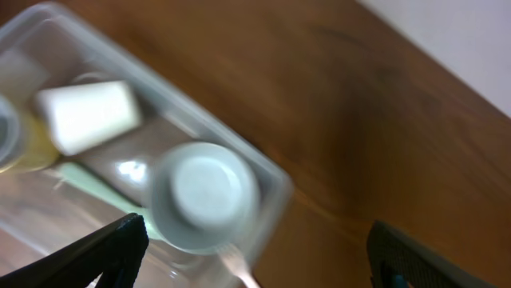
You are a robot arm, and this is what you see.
> How much left-right adjustment before the fingers are lined up with the white plastic fork, in inches?
1.1in to the left
> Along the approach axis only, how far from the fingertips to the white plastic fork, in inches?
7.0in
